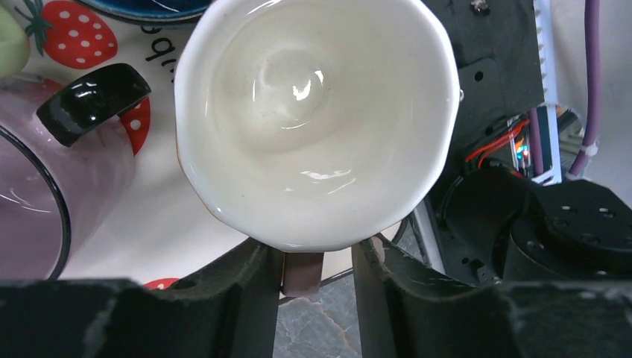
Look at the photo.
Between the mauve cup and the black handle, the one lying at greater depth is the mauve cup.
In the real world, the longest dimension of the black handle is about 3.7 cm.
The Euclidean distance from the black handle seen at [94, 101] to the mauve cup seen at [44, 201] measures 12.1 cm.
